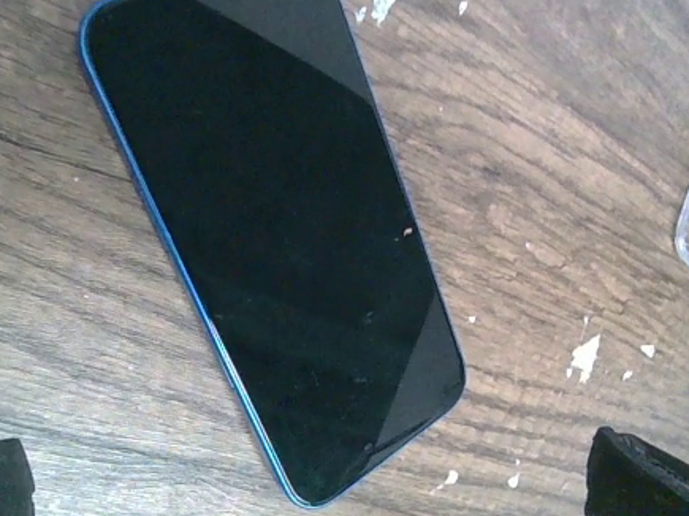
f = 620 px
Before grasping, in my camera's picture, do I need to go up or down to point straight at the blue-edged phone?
Up
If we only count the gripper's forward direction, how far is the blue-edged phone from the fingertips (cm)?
~8.0 centimeters
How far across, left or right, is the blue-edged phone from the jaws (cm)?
Left 1.0 centimeters
